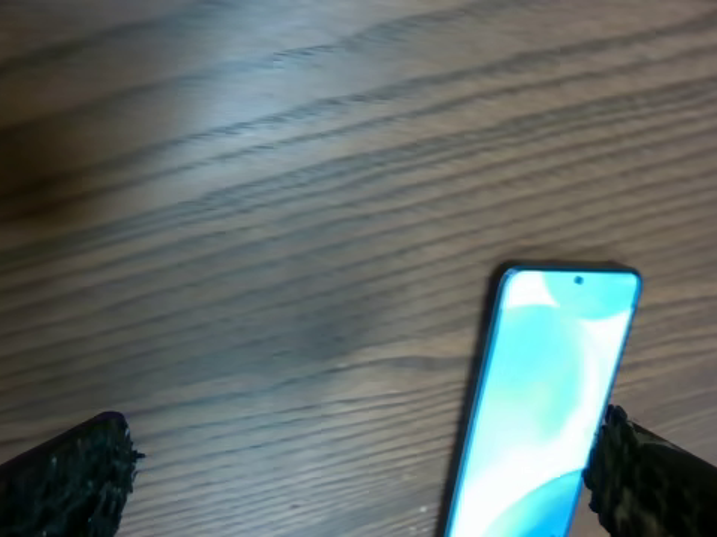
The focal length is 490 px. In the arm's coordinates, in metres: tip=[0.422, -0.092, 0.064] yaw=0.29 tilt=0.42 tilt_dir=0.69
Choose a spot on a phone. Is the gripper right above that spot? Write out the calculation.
Phone: at (556, 322)
Going straight down, the gripper lands at: (282, 313)
Gap right in the picture ≈ 0.109 m
Gap up in the picture ≈ -0.017 m
Picture right, in the arm's axes = (cos(yaw), sin(yaw)) = (cos(0.29), sin(0.29)) = (0.958, 0.286)
Picture up, in the arm's axes = (-sin(yaw), cos(yaw)) = (-0.286, 0.958)
Move = gap right × picture right + gap up × picture up = 0.109 × (0.958, 0.286) + (-0.017) × (-0.286, 0.958) = (0.109, 0.015) m
New position = tip + move = (0.422, -0.092) + (0.109, 0.015) = (0.531, -0.077) m
Distance to move = √(0.109² + 0.015²) = 0.110 m
Lined up (within 0.02 m)? 0.110 ≥ 0.02, so no
